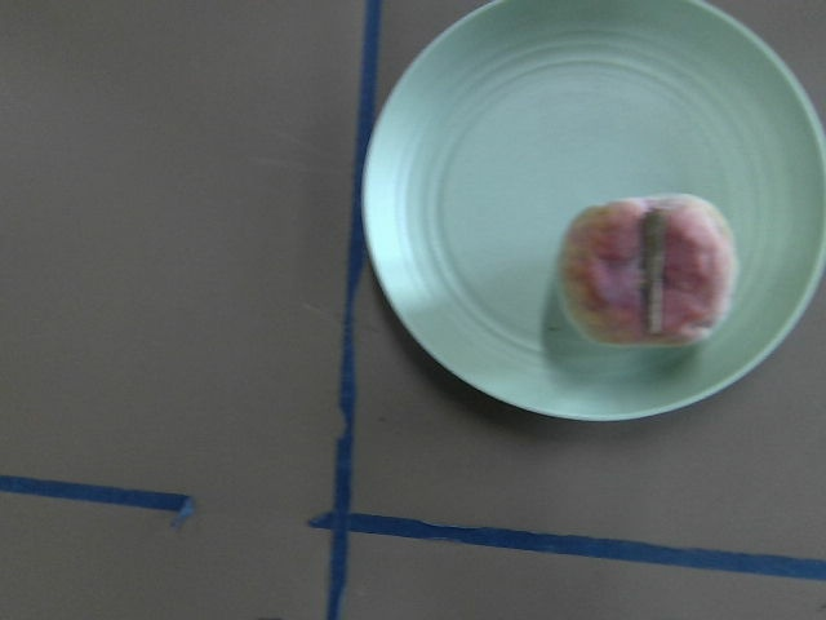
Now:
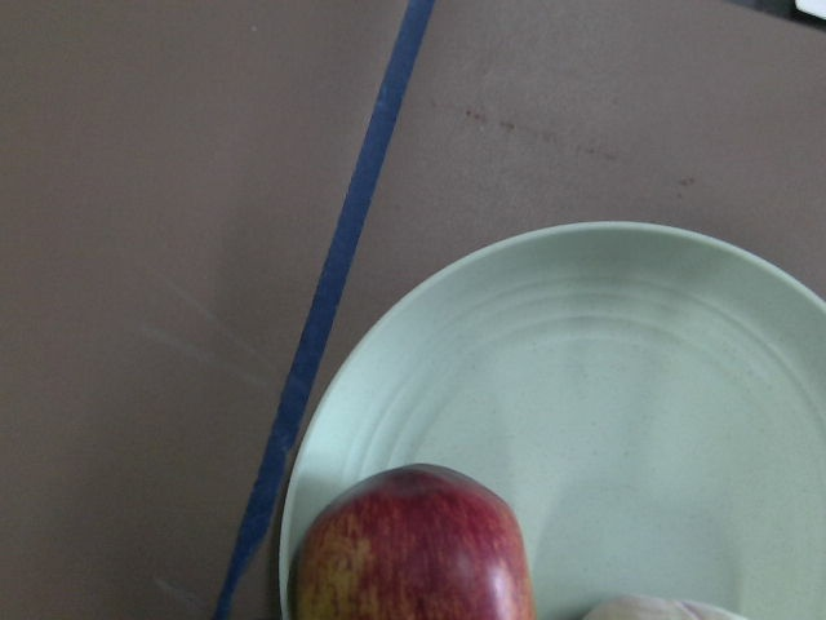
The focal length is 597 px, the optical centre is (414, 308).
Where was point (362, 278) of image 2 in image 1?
[387, 74]
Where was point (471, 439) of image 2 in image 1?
[488, 157]
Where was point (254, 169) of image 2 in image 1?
[298, 23]
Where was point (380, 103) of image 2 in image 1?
out of view
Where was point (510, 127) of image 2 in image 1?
out of view
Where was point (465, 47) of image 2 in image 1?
out of view
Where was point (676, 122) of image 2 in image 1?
out of view
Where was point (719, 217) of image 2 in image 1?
out of view
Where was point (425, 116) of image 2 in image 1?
out of view
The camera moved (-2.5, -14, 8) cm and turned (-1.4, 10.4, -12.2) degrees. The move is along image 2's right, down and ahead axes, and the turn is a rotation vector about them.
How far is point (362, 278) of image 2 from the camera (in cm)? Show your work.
Same point in image 1: (387, 74)
Lens distortion: small
Without the rotation = (387, 74) rotated by (1.4, -10.4, 12.2) degrees = (330, 41)
Disparity in y = 41 − 278 = -237 px
Pixels from centre = 41 − 308 = -267 px
Depth = (focal length × move down − pixels from centre × move ahead) ÷ disparity = (597 × (-14) − (-267) × 8) ÷ (-237) = (-8358 − (-2136)) ÷ (-237) = -6222 ÷ (-237) = 26.3 cm
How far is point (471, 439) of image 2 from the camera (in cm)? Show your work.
Same point in image 1: (488, 157)
Lens distortion: small
Without the rotation = (488, 157) rotated by (1.4, -10.4, 12.2) degrees = (412, 151)
Disparity in y = 151 − 439 = -288 px
Pixels from centre = 151 − 308 = -157 px
Depth = (focal length × move down − pixels from centre × move ahead) ÷ disparity = (597 × (-14) − (-157) × 8) ÷ (-288) = (-8358 − (-1256)) ÷ (-288) = -7102 ÷ (-288) = 24.7 cm
